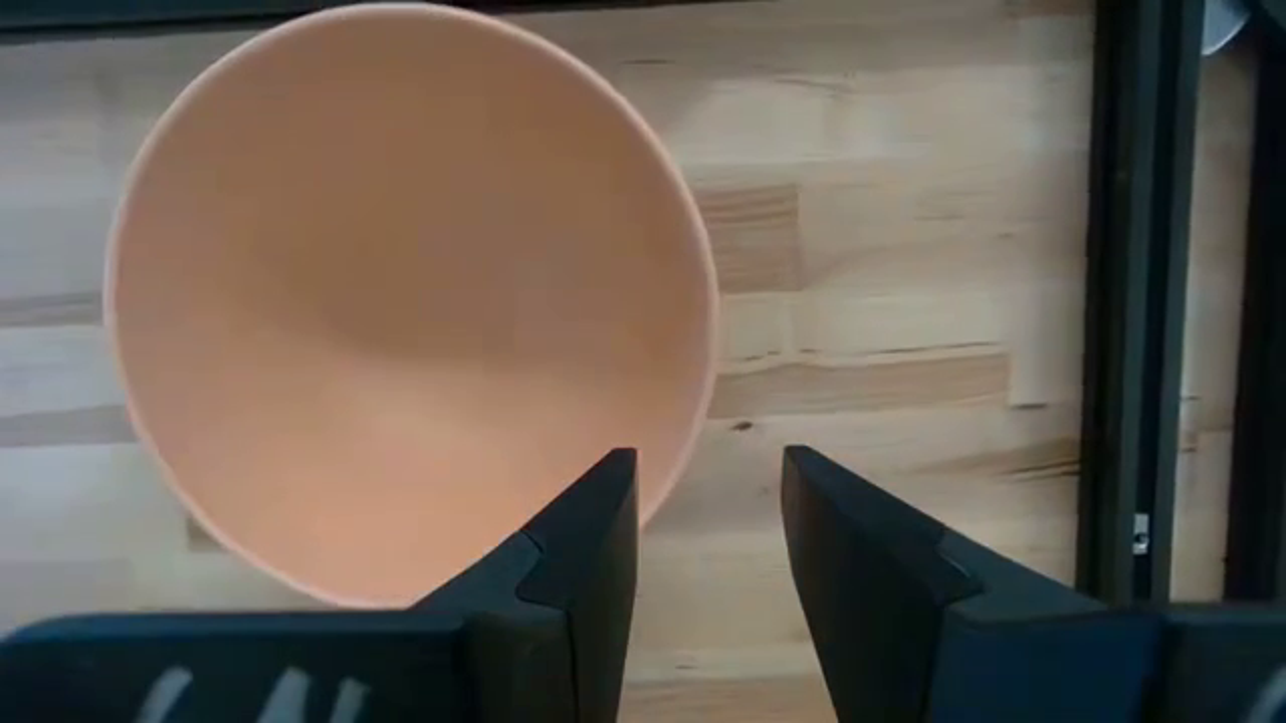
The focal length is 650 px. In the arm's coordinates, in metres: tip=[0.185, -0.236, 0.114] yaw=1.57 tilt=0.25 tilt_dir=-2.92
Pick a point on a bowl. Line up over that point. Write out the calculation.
Bowl: pixel (412, 294)
Going straight down, the gripper lands at: (709, 413)
Offset right in the image ≈ -0.102 m
Offset up in the image ≈ 0.030 m
Image right, in the arm's axes = (cos(yaw), sin(yaw)) = (cos(1.57), sin(1.57)) = (0.001, 1.000)
Image up, in the arm's axes = (-sin(yaw), cos(yaw)) = (-1.000, 0.001)
Move = offset right × image right + offset up × image up = -0.102 × (0.001, 1.000) + 0.030 × (-1.000, 0.001) = (-0.030, -0.102) m
Target = tip + move = (0.185, -0.236) + (-0.030, -0.102) = (0.155, -0.338) m
Distance to move = √((-0.030)² + (-0.102)²) = 0.106 m
Already lined up (within 0.02 m)? 0.106 ≥ 0.02, so no
